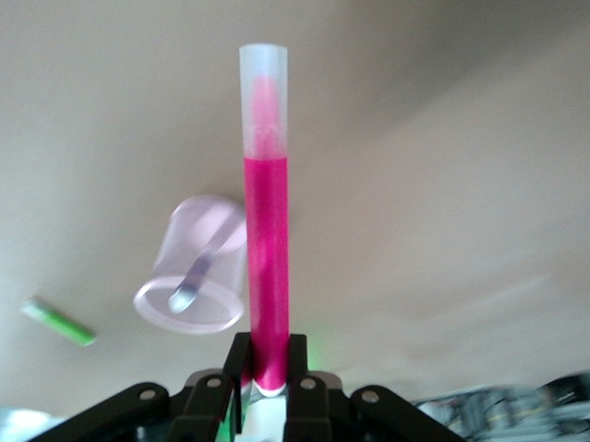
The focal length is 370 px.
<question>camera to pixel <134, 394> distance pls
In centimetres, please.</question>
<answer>10.9 centimeters</answer>
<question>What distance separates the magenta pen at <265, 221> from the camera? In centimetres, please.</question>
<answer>12.9 centimeters</answer>
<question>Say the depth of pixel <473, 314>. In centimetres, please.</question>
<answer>49.0 centimeters</answer>
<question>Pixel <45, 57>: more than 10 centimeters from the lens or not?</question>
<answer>Yep</answer>
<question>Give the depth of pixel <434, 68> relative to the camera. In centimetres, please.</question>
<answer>24.6 centimeters</answer>
